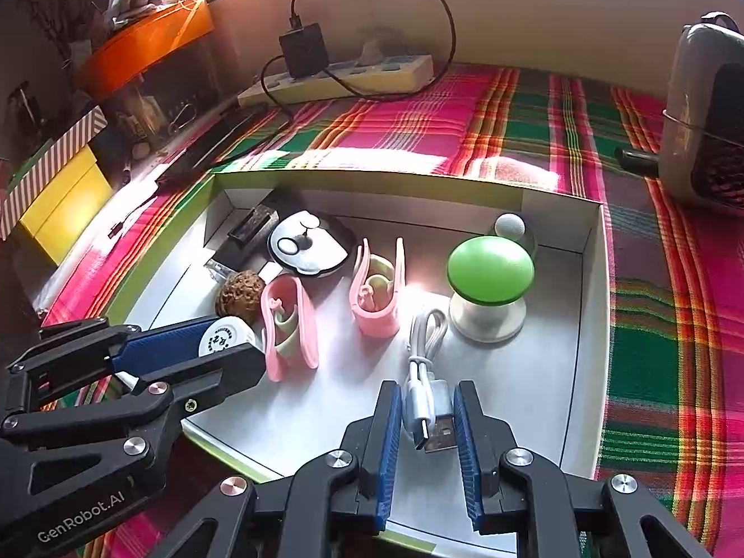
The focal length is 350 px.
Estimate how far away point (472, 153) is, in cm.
23.1
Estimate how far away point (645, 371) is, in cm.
12.9
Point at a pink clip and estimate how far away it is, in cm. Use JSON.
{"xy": [290, 322], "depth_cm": 14.5}
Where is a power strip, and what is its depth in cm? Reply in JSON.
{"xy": [396, 75], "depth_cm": 29.8}
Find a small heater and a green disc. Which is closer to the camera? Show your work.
Small heater: pixel (704, 168), depth ~ 14.9 cm
Green disc: pixel (489, 270), depth ~ 12.5 cm
Compare the depths: 12.5 < 14.9
Closer to the camera: green disc
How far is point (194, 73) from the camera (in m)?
0.371
